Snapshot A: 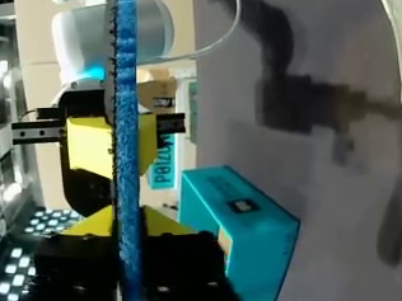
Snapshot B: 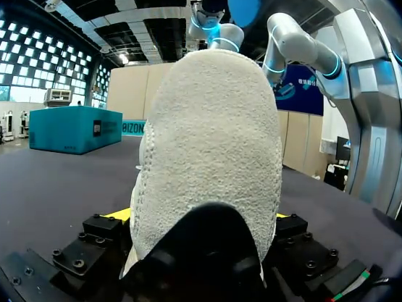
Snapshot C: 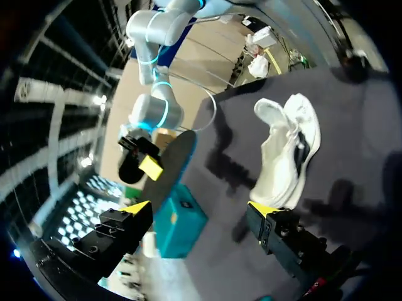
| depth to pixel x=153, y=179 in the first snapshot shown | 1.704 metres |
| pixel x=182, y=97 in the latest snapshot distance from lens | 2.085 metres |
